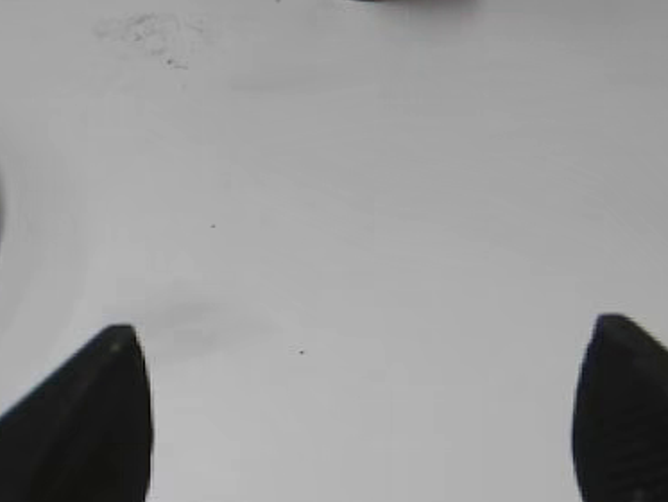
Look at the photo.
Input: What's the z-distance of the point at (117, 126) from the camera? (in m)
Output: approximately 0.462 m
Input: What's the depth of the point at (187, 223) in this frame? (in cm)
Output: approximately 42.1 cm
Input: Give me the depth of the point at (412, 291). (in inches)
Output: approximately 15.3 in
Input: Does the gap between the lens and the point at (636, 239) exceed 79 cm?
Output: no
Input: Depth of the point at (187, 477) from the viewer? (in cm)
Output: approximately 35.3 cm
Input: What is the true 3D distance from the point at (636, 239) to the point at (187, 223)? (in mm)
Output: approximately 209 mm
